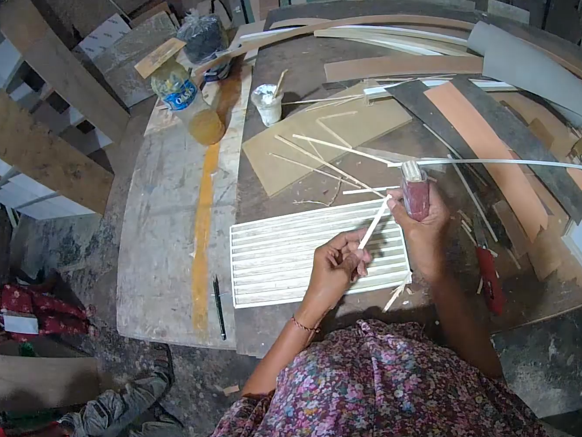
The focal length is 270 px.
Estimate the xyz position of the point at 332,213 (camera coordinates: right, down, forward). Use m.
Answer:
(0.080, -0.009, 0.510)

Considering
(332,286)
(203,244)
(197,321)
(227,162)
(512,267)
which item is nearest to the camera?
(332,286)

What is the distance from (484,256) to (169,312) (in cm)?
72.8

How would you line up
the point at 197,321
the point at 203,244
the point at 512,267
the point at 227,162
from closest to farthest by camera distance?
the point at 512,267 → the point at 197,321 → the point at 203,244 → the point at 227,162

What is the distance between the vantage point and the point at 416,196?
0.275 meters

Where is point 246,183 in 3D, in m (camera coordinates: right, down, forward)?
(-0.100, -0.077, 0.584)

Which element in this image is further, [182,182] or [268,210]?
[182,182]

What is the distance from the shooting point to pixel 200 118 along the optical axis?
66.1 centimetres

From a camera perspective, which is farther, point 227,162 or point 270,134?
point 227,162

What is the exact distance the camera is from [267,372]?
34.2cm

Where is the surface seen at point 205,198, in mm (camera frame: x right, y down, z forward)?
(-223, -52, 673)

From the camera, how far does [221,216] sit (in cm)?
64.4

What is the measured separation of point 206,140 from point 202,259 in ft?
1.092

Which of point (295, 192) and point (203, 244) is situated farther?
point (203, 244)

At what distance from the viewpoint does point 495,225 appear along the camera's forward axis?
422mm

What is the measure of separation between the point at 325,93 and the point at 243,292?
508 mm

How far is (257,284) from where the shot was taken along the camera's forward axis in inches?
19.96

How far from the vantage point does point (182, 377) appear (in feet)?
4.502

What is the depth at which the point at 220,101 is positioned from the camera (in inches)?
31.16

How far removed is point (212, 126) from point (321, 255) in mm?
527

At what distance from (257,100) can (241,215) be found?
0.259 metres

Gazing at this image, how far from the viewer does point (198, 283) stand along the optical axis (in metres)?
0.598

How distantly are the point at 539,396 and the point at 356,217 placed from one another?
1.619 metres
